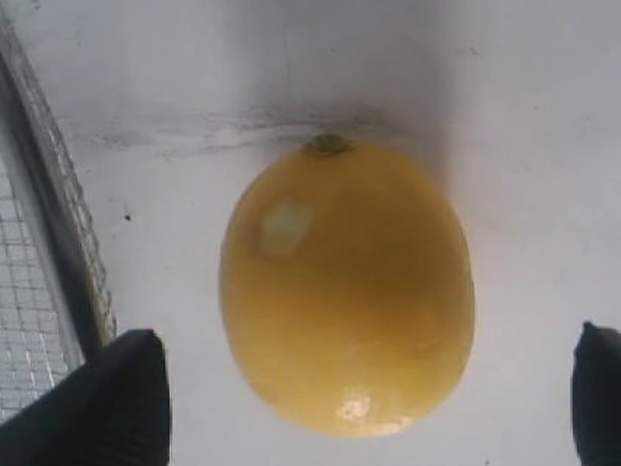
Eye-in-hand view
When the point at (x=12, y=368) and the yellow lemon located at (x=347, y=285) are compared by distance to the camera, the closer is the yellow lemon located at (x=347, y=285).
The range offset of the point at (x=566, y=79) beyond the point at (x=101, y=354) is 5.2 centimeters.
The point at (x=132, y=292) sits 20.6 centimeters from the camera.
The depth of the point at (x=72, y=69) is 18.8 centimeters.
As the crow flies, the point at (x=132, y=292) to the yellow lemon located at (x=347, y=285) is 9.3 centimeters.
